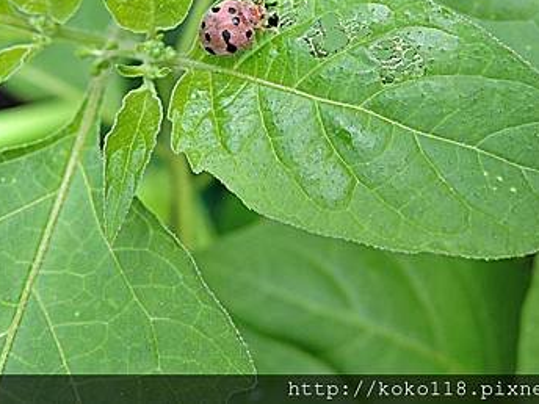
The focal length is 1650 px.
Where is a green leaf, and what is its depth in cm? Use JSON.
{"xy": [364, 304], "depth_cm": 18.3}
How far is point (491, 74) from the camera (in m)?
0.13
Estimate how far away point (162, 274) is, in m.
0.14
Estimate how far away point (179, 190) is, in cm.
19.3
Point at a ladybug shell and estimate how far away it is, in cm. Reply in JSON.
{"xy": [229, 27], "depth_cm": 13.8}
